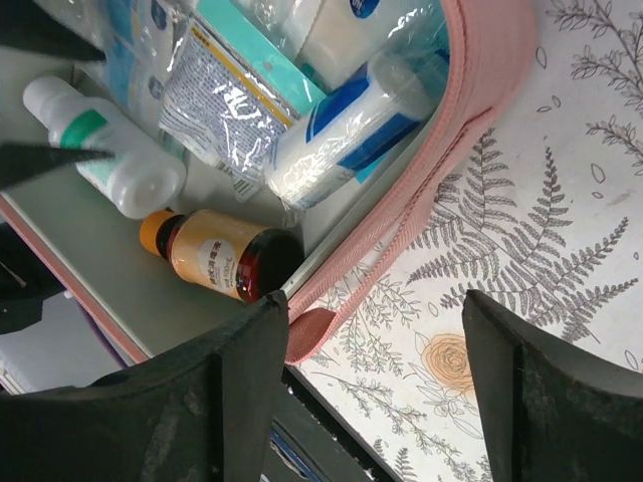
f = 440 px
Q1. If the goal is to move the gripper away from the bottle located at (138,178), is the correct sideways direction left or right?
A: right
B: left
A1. A

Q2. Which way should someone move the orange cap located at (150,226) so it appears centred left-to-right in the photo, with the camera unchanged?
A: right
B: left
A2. A

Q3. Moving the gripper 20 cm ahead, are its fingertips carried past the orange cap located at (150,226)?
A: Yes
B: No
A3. A

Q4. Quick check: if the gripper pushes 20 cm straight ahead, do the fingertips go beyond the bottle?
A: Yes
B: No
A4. A

